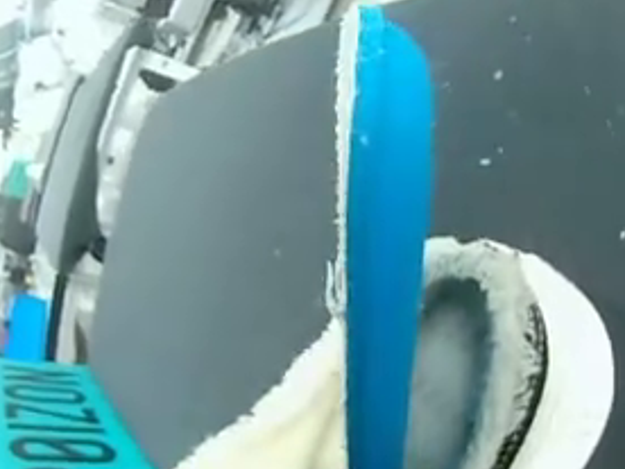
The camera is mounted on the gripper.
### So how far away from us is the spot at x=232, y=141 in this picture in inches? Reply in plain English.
From the viewpoint of this photo, the spot at x=232, y=141 is 15 in away.

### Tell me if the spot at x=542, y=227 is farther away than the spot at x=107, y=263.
nope

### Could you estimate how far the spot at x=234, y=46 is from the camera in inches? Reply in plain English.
The estimated depth of the spot at x=234, y=46 from the camera is 92 in.

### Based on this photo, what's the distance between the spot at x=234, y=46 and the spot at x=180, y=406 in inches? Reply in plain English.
The 3D distance between the spot at x=234, y=46 and the spot at x=180, y=406 comes to 90 in.

